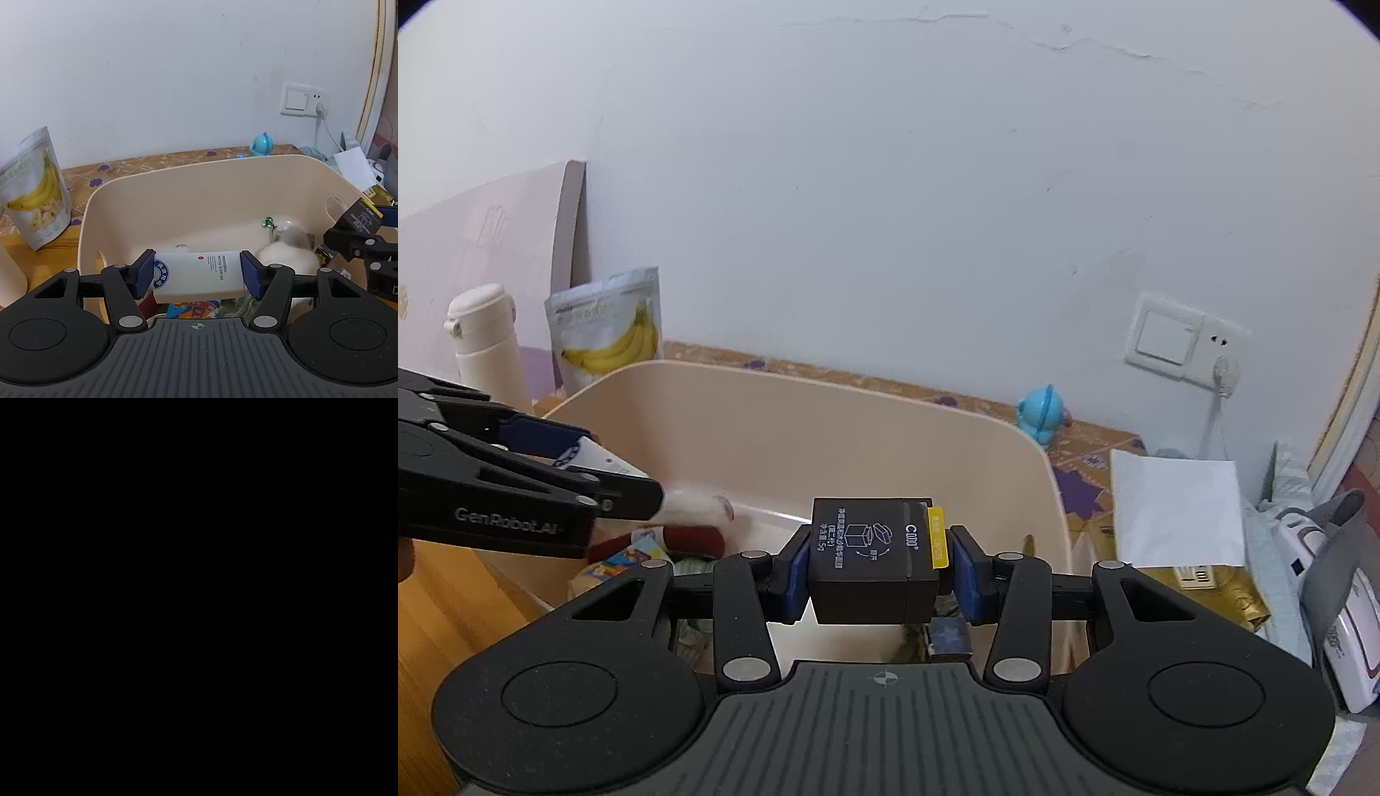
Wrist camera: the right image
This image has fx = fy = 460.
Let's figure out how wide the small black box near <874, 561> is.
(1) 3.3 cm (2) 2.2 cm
1
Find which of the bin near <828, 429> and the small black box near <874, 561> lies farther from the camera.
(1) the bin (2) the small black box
1
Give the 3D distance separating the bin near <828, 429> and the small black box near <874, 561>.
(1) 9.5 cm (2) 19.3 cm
2
